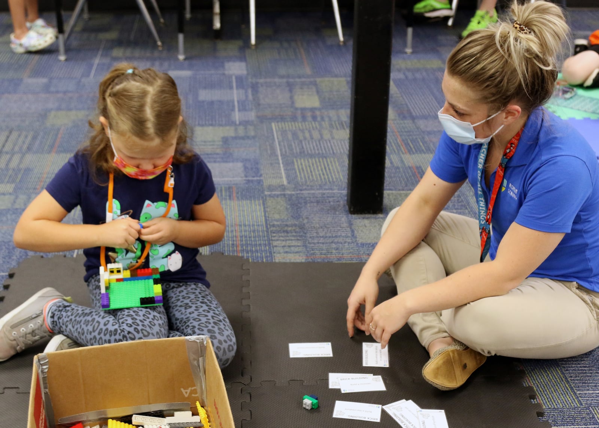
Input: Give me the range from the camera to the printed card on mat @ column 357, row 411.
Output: I'd say 2.103 meters.
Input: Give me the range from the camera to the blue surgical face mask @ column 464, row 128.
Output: I'd say 2.033 meters.
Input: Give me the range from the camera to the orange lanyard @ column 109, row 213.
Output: I'd say 2.149 meters.
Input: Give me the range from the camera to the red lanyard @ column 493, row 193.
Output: I'd say 2.125 meters.
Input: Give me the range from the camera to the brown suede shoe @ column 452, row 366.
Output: I'd say 2.136 meters.
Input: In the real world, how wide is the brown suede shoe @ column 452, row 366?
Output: Looks like 0.094 meters.
